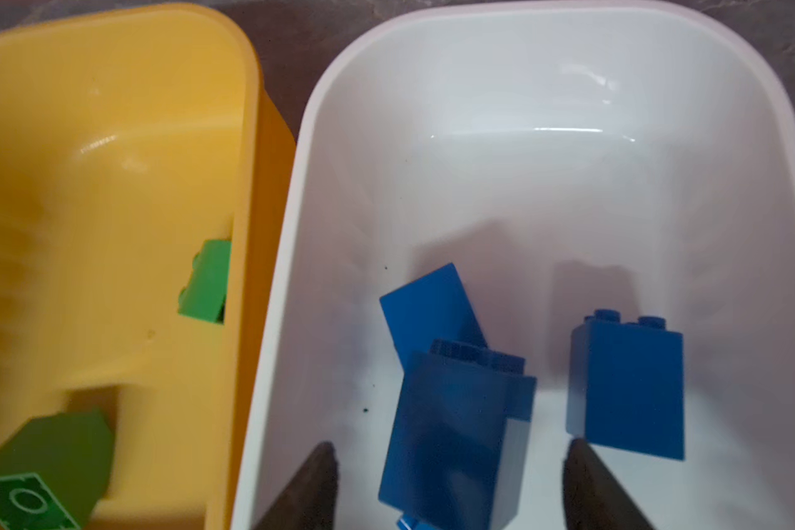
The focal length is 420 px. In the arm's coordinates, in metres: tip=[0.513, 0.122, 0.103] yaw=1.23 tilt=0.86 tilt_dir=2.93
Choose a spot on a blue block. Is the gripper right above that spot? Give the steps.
Blue block: pixel (625, 412)
Where the gripper would land: (451, 459)
Gap right in the picture ≈ 0.054 m
Gap up in the picture ≈ 0.011 m
Picture right, in the arm's axes = (cos(yaw), sin(yaw)) = (cos(1.23), sin(1.23)) = (0.334, 0.942)
Picture up, in the arm's axes = (-sin(yaw), cos(yaw)) = (-0.942, 0.334)
Move = gap right · picture right + gap up · picture up = 0.054 · (0.334, 0.942) + 0.011 · (-0.942, 0.334) = (0.008, 0.055) m
Goal = tip + move = (0.513, 0.122) + (0.008, 0.055) = (0.521, 0.177) m
Distance to move = √(0.008² + 0.055²) = 0.056 m
Lined up (within 0.02 m)? 0.056 ≥ 0.02, so no
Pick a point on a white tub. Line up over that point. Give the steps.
White tub: pixel (562, 146)
Where the gripper would land: (451, 459)
Gap right in the picture ≈ 0.048 m
Gap up in the picture ≈ 0.121 m
Picture right, in the arm's axes = (cos(yaw), sin(yaw)) = (cos(1.23), sin(1.23)) = (0.334, 0.942)
Picture up, in the arm's axes = (-sin(yaw), cos(yaw)) = (-0.942, 0.334)
Move = gap right · picture right + gap up · picture up = 0.048 · (0.334, 0.942) + 0.121 · (-0.942, 0.334) = (-0.098, 0.086) m
Goal = tip + move = (0.513, 0.122) + (-0.098, 0.086) = (0.415, 0.208) m
Distance to move = √((-0.098)² + 0.086²) = 0.130 m
Lined up to begin with (within 0.02 m)? 0.130 ≥ 0.02, so no
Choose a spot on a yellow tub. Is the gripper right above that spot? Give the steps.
Yellow tub: pixel (91, 143)
Where the gripper would land: (451, 459)
Gap right in the picture ≈ -0.203 m
Gap up in the picture ≈ 0.139 m
Picture right, in the arm's axes = (cos(yaw), sin(yaw)) = (cos(1.23), sin(1.23)) = (0.334, 0.942)
Picture up, in the arm's axes = (-sin(yaw), cos(yaw)) = (-0.942, 0.334)
Move = gap right · picture right + gap up · picture up = -0.203 · (0.334, 0.942) + 0.139 · (-0.942, 0.334) = (-0.199, -0.145) m
Goal = tip + move = (0.513, 0.122) + (-0.199, -0.145) = (0.314, -0.023) m
Distance to move = √((-0.199)² + (-0.145)²) = 0.246 m
Lined up (within 0.02 m)? 0.246 ≥ 0.02, so no
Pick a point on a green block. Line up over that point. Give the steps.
Green block: pixel (41, 482)
Where the gripper would land: (451, 459)
Gap right in the picture ≈ -0.159 m
Gap up in the picture ≈ -0.012 m
Picture right, in the arm's axes = (cos(yaw), sin(yaw)) = (cos(1.23), sin(1.23)) = (0.334, 0.942)
Picture up, in the arm's axes = (-sin(yaw), cos(yaw)) = (-0.942, 0.334)
Move = gap right · picture right + gap up · picture up = -0.159 · (0.334, 0.942) + (-0.012) · (-0.942, 0.334) = (-0.042, -0.154) m
Goal = tip + move = (0.513, 0.122) + (-0.042, -0.154) = (0.471, -0.032) m
Distance to move = √((-0.042)² + (-0.154)²) = 0.160 m
Lined up to begin with (within 0.02 m)? 0.160 ≥ 0.02, so no
